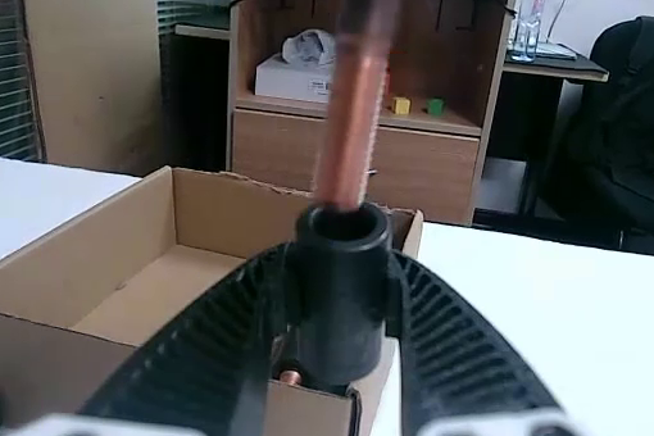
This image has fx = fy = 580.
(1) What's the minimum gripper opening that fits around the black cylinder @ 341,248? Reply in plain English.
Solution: To fit around the black cylinder @ 341,248, the fingers should spread 18 mm.
